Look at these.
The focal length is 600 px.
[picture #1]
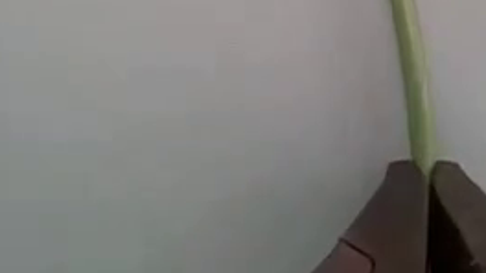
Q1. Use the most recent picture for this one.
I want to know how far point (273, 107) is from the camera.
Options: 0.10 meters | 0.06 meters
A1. 0.10 meters

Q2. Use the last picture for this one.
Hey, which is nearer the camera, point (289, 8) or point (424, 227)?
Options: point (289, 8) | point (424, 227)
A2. point (424, 227)

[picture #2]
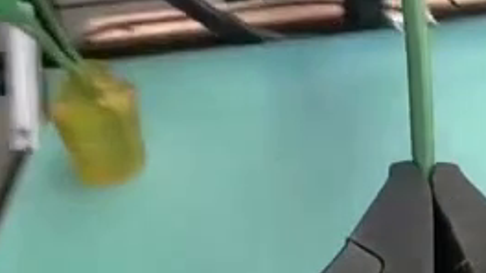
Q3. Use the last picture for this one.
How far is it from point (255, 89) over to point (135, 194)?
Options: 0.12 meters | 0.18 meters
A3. 0.18 meters

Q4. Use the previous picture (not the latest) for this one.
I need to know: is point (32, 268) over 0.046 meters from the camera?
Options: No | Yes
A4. Yes

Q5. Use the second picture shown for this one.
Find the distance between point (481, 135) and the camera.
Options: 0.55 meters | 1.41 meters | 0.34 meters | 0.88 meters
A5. 0.55 meters

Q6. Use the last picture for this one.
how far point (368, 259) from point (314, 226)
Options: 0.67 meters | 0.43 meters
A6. 0.43 meters

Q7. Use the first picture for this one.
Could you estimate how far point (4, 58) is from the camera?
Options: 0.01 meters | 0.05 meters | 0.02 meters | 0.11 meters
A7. 0.11 meters

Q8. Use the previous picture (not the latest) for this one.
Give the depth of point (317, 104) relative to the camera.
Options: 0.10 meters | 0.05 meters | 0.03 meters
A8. 0.10 meters

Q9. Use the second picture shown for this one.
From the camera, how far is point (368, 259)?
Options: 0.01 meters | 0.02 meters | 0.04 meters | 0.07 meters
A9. 0.07 meters

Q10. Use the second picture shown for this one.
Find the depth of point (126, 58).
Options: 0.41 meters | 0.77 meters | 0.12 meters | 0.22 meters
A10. 0.77 meters

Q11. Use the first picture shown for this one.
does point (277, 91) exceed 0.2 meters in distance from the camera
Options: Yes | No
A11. No

